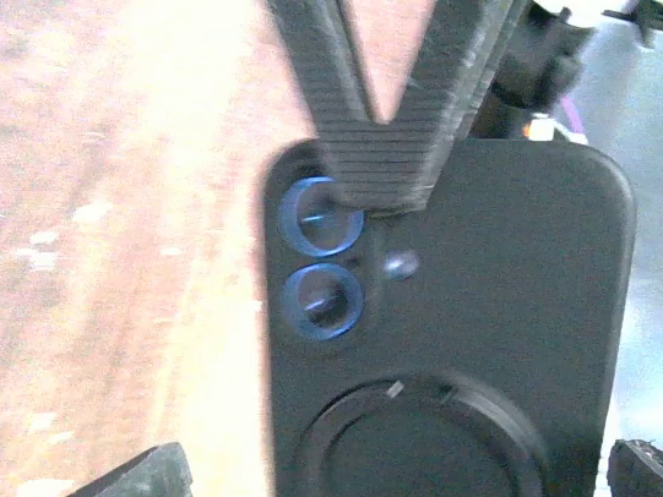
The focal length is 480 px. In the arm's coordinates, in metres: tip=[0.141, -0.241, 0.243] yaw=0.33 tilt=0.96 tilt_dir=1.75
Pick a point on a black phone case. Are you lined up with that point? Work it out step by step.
Black phone case: at (488, 306)
Where the gripper would land if lowered straight down: (395, 474)
Gap right in the picture: about 0.012 m
Gap up in the picture: about 0.026 m
Picture right, in the arm's axes = (cos(yaw), sin(yaw)) = (cos(0.33), sin(0.33)) = (0.946, 0.324)
Picture up, in the arm's axes = (-sin(yaw), cos(yaw)) = (-0.324, 0.946)
Move = gap right * picture right + gap up * picture up = 0.012 * (0.946, 0.324) + 0.026 * (-0.324, 0.946) = (0.003, 0.028) m
Target = tip + move = (0.141, -0.241) + (0.003, 0.028) = (0.144, -0.213) m
Distance to move = sqrt(0.003^2 + 0.028^2) = 0.028 m
Lined up (within 0.02 m)? 0.028 >= 0.02, so no
